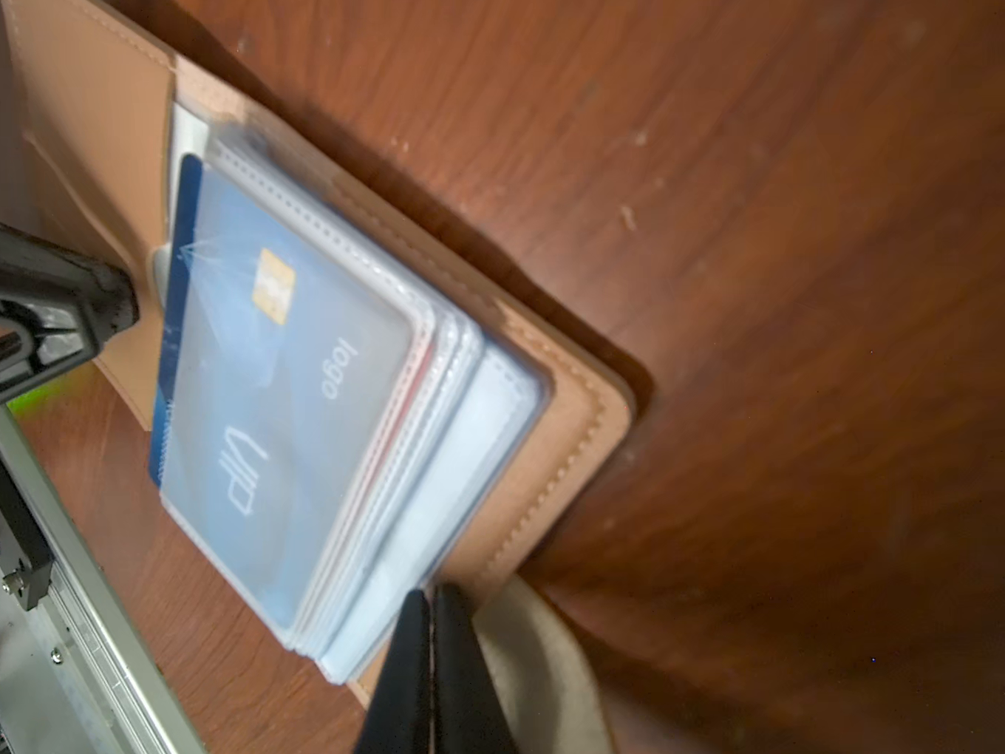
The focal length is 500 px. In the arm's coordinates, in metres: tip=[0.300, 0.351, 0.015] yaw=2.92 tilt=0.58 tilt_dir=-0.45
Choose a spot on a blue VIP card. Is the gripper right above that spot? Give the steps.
Blue VIP card: at (282, 392)
Where the gripper would land: (450, 588)
Error right in the image ≈ -0.034 m
Error up in the image ≈ 0.035 m
Image right, in the arm's axes = (cos(yaw), sin(yaw)) = (cos(2.92), sin(2.92)) = (-0.976, 0.220)
Image up, in the arm's axes = (-sin(yaw), cos(yaw)) = (-0.220, -0.976)
Move = error right * image right + error up * image up = -0.034 * (-0.976, 0.220) + 0.035 * (-0.220, -0.976) = (0.025, -0.042) m
Target = tip + move = (0.300, 0.351) + (0.025, -0.042) = (0.325, 0.309) m
Length of the move = sqrt(0.025^2 + (-0.042)^2) = 0.049 m
Lined up (within 0.02 m)? 0.049 >= 0.02, so no
